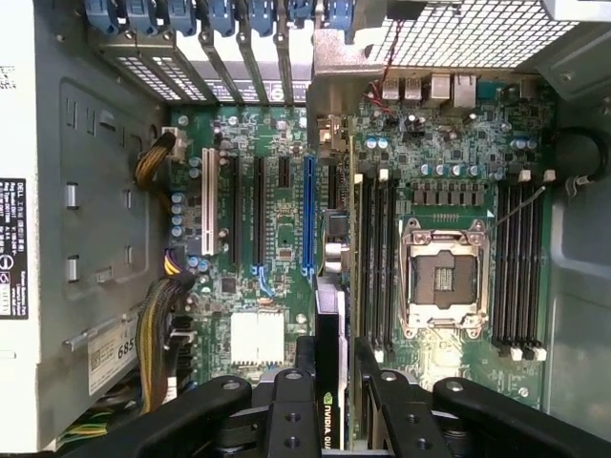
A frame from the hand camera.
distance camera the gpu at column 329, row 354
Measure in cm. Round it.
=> approx. 14 cm
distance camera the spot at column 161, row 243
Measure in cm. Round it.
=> approx. 31 cm
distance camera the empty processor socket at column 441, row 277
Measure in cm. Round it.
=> approx. 32 cm
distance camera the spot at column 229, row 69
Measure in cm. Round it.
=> approx. 24 cm
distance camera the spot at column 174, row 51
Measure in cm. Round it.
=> approx. 21 cm
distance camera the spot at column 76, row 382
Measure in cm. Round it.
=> approx. 20 cm
